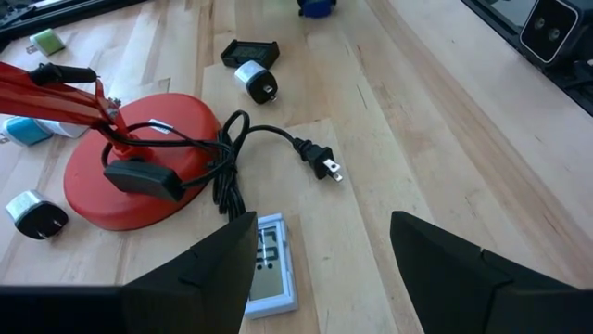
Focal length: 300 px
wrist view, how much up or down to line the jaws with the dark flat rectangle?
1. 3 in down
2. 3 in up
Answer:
2
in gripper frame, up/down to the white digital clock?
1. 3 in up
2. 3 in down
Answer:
2
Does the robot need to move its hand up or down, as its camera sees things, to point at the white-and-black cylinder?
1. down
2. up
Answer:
2
